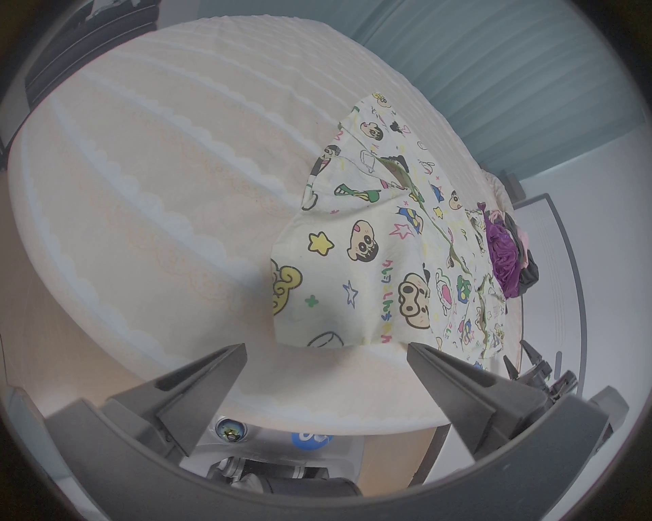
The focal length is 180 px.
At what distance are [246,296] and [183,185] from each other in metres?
0.096

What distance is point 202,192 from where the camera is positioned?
10.9 centimetres

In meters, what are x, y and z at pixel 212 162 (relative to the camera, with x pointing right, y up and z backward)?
(-0.091, 0.079, -0.117)

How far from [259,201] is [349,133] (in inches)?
6.61

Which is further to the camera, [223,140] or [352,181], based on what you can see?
[352,181]

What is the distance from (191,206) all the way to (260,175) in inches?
2.43

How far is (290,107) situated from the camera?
0.171 meters

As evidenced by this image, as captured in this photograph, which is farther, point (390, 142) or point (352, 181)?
point (390, 142)

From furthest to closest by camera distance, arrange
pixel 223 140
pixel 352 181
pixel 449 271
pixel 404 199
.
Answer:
pixel 449 271
pixel 404 199
pixel 352 181
pixel 223 140

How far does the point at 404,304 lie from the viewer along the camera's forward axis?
13.4 centimetres

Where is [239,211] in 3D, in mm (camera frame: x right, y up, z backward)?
(-63, 36, -120)

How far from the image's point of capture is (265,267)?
0.118m

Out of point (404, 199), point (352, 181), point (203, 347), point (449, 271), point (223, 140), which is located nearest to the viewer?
point (203, 347)

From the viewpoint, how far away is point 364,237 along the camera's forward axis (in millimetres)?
168

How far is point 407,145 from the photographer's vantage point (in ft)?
0.933

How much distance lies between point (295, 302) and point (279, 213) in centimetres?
6.9

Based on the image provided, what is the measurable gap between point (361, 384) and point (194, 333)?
0.137 m

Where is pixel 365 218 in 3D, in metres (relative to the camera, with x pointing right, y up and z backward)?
(0.042, 0.043, -0.173)

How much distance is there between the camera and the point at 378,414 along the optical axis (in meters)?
0.136

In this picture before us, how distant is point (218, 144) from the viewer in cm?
12.2

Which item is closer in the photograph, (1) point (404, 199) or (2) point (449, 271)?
(1) point (404, 199)

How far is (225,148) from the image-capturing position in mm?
125

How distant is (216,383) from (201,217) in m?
0.103
